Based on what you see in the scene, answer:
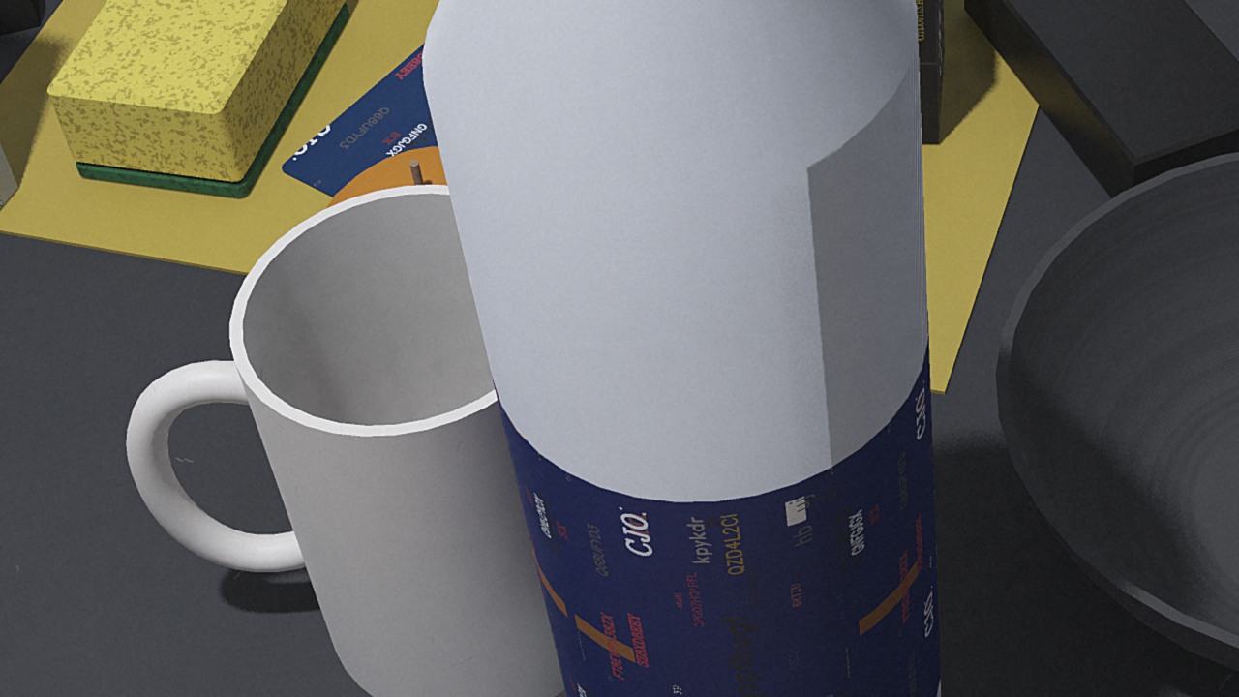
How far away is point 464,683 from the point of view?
0.595 metres

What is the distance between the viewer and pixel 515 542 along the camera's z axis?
0.563 meters

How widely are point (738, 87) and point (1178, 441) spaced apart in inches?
11.39

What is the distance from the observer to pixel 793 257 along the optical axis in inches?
15.98

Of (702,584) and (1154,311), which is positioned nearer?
(702,584)

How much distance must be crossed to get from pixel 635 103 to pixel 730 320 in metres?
0.047

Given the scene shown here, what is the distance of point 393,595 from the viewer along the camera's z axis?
22.47 inches

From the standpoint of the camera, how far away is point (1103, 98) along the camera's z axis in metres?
0.699

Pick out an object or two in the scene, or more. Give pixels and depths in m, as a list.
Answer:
- mug (380,496): 0.542 m

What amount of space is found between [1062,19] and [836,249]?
339 mm

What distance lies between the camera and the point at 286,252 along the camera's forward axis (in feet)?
1.878

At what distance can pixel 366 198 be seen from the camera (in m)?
0.579

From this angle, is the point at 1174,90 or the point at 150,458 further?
the point at 1174,90

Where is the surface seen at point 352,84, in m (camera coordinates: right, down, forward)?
(-0.088, -0.087, 0.784)

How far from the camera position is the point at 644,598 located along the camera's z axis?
1.556 feet

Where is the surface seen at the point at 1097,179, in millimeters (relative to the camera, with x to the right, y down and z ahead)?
(143, -51, 714)

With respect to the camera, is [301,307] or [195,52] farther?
[195,52]

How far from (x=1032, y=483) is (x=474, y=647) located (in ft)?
0.464
